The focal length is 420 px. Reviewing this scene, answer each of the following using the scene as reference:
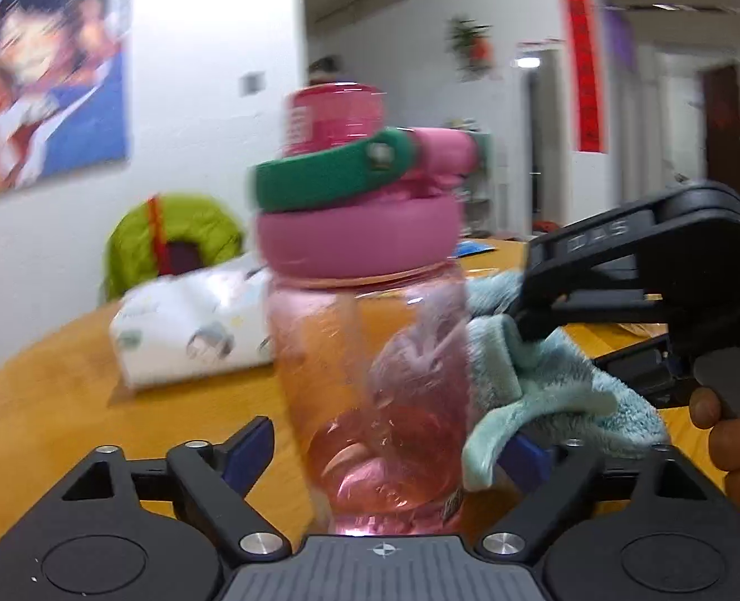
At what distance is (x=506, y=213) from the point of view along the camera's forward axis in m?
2.851

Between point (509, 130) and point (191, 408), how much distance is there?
2.888 m

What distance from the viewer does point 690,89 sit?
2.587 m

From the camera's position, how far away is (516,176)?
8.864 ft

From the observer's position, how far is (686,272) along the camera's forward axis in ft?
0.330

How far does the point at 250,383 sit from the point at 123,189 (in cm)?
135.1

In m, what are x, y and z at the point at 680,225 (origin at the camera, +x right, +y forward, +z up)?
(0.086, 0.090, 0.022)

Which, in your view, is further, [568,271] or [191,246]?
[191,246]

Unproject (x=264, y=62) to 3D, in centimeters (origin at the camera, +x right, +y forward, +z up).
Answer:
(-46.5, 155.6, 104.6)

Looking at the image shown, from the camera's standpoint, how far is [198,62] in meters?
1.362

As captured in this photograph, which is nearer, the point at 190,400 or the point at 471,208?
the point at 190,400

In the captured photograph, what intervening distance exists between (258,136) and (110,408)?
61.73 inches

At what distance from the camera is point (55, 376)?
1.162 feet

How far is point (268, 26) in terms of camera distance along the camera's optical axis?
152.2 cm

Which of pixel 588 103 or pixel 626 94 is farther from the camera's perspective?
pixel 626 94

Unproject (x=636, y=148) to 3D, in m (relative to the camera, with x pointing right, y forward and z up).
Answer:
(2.187, 2.761, 1.299)

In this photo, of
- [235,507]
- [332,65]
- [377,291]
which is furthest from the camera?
[332,65]

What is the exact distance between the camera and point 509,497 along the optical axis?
0.593ft

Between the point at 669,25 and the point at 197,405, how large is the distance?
13.381 ft

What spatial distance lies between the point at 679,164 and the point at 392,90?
109.02 inches

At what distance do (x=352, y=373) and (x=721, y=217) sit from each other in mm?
116

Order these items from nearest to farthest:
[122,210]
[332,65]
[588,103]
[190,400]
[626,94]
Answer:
[190,400]
[122,210]
[588,103]
[626,94]
[332,65]

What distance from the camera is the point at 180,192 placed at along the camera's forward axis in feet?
4.739
